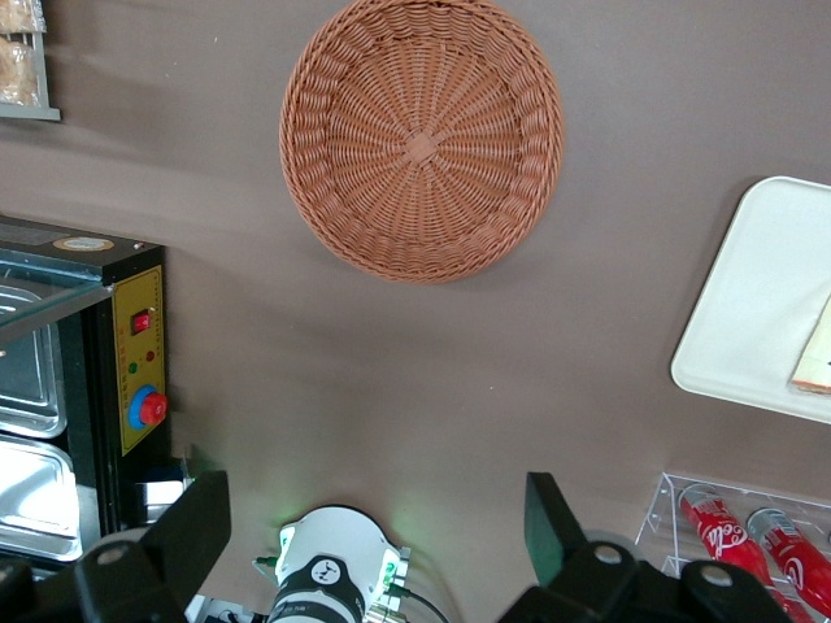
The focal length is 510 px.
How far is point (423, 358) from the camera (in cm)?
66.1
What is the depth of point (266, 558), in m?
0.80
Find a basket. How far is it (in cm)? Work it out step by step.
Pixel: (422, 120)
Endpoints: (281, 141), (562, 141)
Span in the image = 562 - 281 = 281 px
Actual span ≈ 29.2 cm
Distance from the camera = focal length * actual span / span in the image = 510 * 29.2 / 281 = 53.0 cm
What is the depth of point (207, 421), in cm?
73.3
